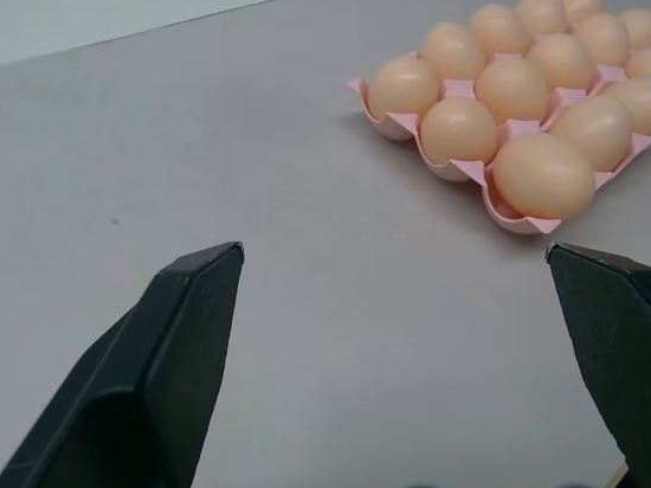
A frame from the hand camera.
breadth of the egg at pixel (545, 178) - 43 mm
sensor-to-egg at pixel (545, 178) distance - 207 mm
